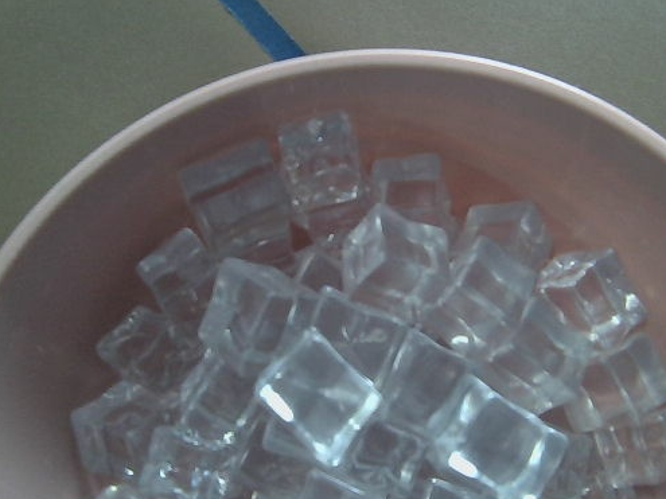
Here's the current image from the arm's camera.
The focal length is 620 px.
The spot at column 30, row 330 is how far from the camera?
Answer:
About 14.7 centimetres.
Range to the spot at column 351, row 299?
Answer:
About 16.6 centimetres.
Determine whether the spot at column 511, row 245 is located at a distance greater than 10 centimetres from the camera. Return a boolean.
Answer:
True
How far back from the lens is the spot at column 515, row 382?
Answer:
About 16.6 centimetres.
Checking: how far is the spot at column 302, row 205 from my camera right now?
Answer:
About 16.7 centimetres.
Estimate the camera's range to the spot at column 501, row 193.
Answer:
About 18.5 centimetres.
